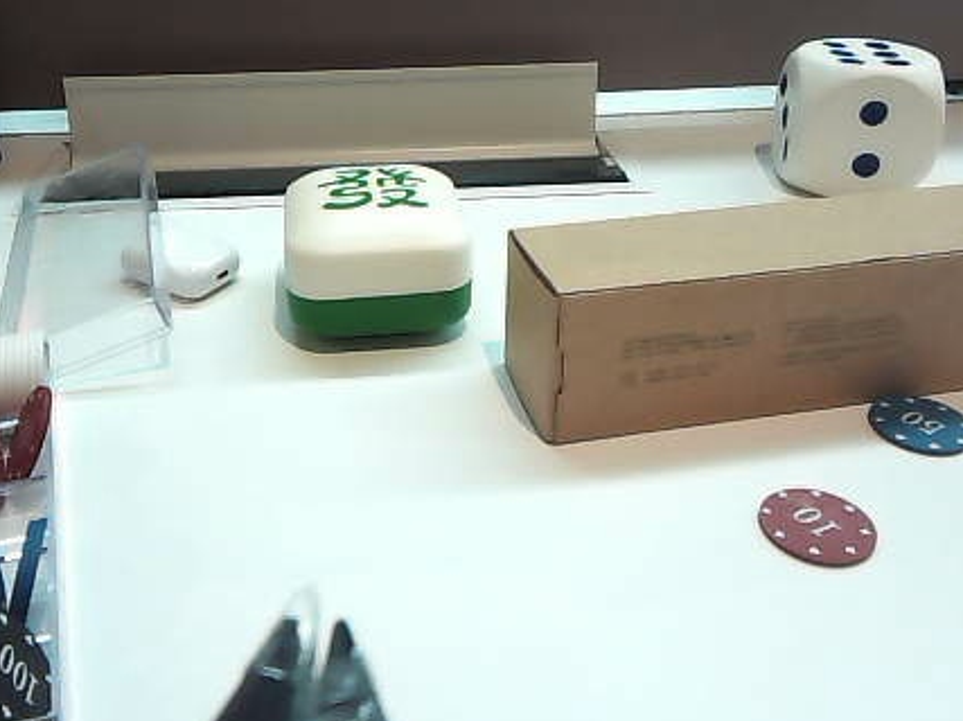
The distance separating the blue chip at pixel [919, 424] and the dark red chip at pixel [813, 526] is roughly 8.7 centimetres.
Comparing how far the long brown rectangular box at pixel [648, 323] and the large die at pixel [858, 102] are from the camera, the farther is the large die.
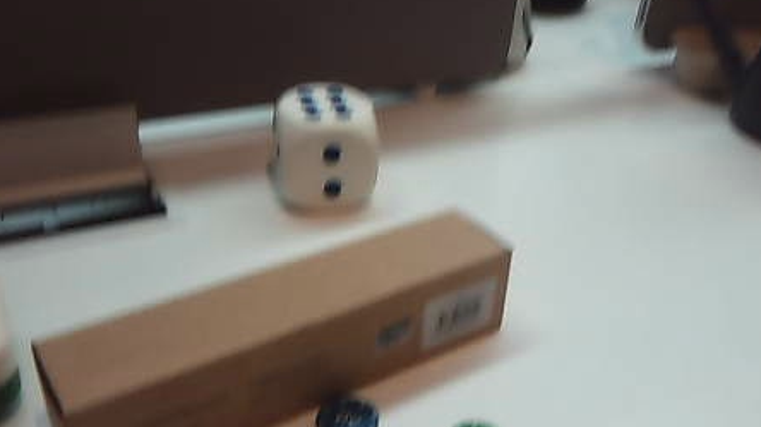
The distance separating the blue chip at pixel [347, 420] and the long low brown cardboard box at pixel [156, 386] is roughly 12.1 centimetres.
Comparing how far the blue chip at pixel [347, 420] and the long low brown cardboard box at pixel [156, 386] are from the camera, the farther is the blue chip.
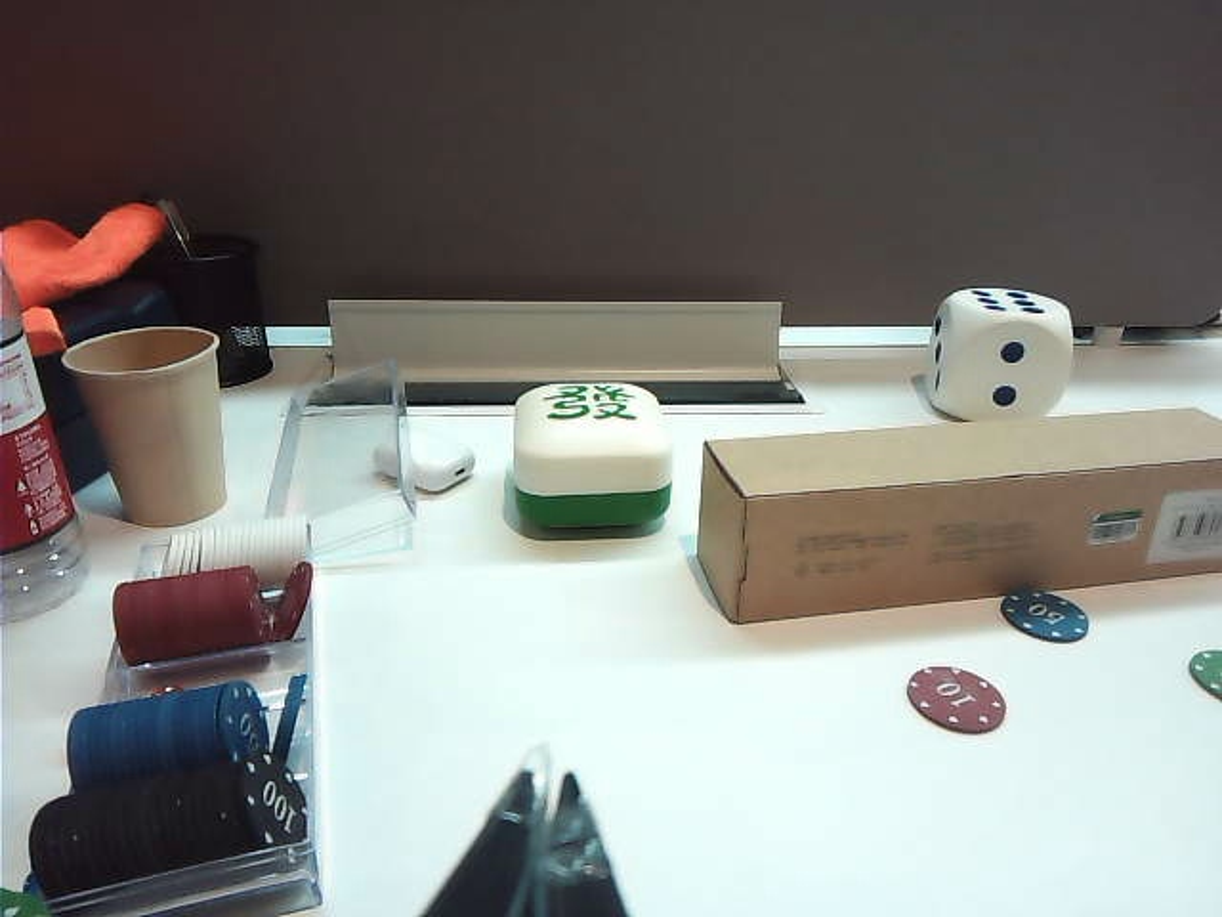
The distance separating the large die at pixel [999, 358] and the blue chip at pixel [1045, 616] is roughly 24.8 centimetres.
Comparing how far the large die at pixel [999, 358] and the blue chip at pixel [1045, 616] are from the camera, the farther is the large die.
